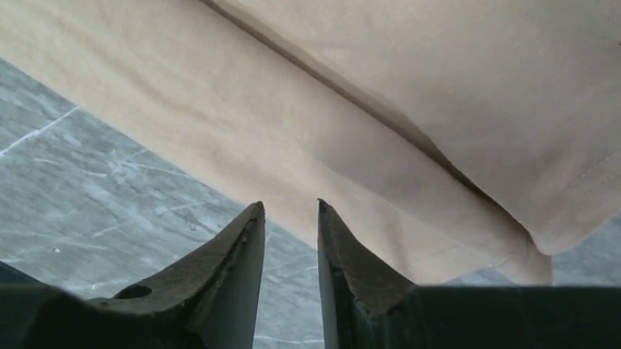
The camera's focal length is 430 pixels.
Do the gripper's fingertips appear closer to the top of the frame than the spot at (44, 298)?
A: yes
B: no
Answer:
A: yes
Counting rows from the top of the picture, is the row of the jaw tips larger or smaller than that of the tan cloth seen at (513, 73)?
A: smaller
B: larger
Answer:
B: larger
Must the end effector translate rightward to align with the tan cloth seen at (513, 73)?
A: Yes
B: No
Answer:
A: Yes
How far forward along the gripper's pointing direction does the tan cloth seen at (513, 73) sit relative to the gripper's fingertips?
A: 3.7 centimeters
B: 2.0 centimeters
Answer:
A: 3.7 centimeters
